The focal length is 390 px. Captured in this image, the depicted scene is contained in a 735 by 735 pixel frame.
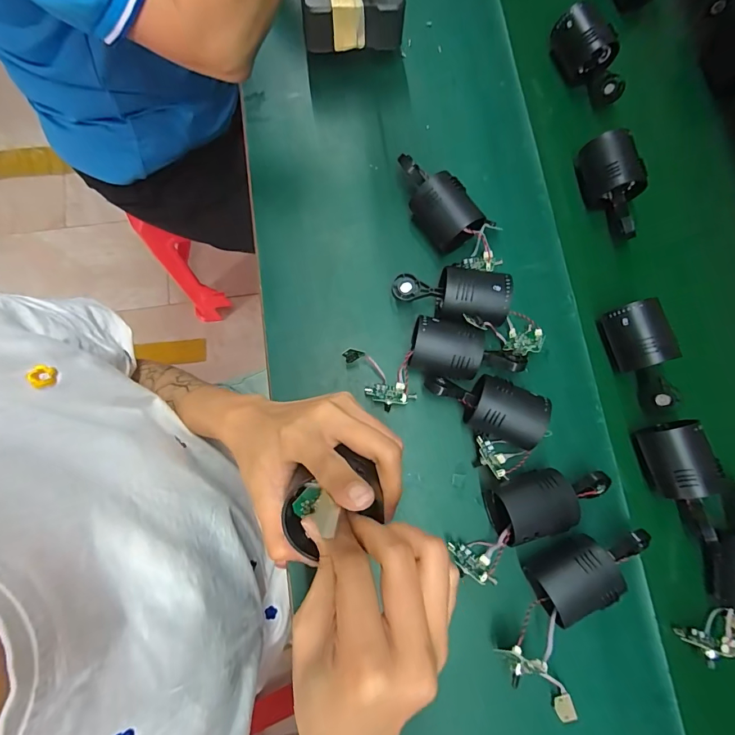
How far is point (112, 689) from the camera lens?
188 mm

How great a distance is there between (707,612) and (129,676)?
20.10 inches

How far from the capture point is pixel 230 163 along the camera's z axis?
625mm

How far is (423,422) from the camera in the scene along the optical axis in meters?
0.418

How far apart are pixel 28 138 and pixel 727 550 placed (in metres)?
2.035

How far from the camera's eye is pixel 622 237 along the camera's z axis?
17.72 inches

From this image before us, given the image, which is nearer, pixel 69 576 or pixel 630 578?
pixel 69 576

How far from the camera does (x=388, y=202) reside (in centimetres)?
46.5

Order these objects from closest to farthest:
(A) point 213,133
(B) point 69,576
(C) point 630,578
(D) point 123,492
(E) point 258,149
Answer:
1. (B) point 69,576
2. (D) point 123,492
3. (C) point 630,578
4. (E) point 258,149
5. (A) point 213,133

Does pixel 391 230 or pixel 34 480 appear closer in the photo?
pixel 34 480

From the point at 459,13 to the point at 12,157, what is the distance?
1.556 meters

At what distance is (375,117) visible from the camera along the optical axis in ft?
1.587

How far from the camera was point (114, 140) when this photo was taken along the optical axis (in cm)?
56.2

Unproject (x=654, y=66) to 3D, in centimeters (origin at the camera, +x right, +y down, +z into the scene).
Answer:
(43.3, -45.3, 58.9)

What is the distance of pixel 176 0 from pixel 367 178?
0.227 metres

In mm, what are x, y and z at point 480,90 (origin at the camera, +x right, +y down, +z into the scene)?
(144, -352, 496)

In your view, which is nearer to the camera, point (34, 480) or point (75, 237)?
point (34, 480)

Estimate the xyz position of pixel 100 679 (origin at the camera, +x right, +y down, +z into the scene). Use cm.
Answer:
(-12.7, 14.8, 18.6)

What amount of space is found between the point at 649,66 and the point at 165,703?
914 millimetres

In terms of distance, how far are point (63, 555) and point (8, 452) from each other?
58 mm

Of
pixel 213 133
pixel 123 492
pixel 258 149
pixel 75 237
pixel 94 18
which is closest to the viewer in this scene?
pixel 123 492

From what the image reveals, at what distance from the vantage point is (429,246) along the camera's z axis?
1.507 ft

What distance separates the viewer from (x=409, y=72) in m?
0.508
